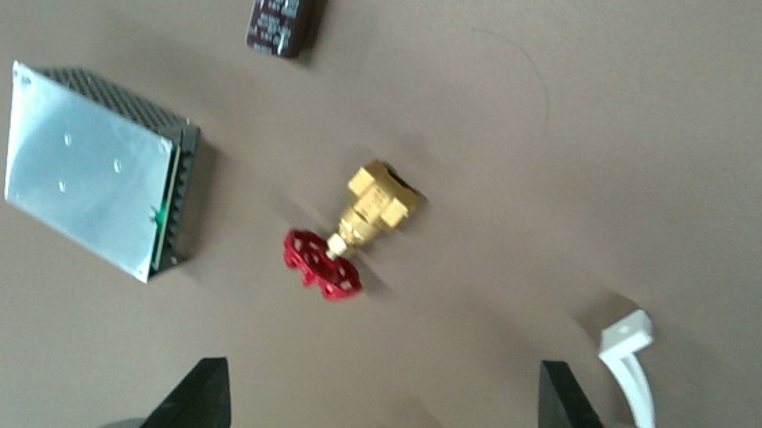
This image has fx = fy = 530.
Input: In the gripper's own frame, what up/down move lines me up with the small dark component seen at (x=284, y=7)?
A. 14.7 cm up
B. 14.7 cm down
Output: A
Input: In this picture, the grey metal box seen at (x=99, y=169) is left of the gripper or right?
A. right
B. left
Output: B
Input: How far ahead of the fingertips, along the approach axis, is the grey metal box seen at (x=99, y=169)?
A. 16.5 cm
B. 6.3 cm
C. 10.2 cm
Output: A
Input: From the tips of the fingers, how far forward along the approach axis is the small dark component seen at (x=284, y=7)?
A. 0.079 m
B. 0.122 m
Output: B
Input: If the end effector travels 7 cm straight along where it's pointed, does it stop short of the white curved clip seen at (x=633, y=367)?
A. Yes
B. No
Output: A
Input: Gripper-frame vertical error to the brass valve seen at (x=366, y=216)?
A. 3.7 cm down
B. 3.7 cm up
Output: B
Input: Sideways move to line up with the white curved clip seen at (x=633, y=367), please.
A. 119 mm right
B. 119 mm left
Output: A
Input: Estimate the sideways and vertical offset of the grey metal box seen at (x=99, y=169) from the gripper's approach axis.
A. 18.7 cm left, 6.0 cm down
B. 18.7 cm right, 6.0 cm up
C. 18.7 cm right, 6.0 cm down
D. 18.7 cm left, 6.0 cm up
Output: D
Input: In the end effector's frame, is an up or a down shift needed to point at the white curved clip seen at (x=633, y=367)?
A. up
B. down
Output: B
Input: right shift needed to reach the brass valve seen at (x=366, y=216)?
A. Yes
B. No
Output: B
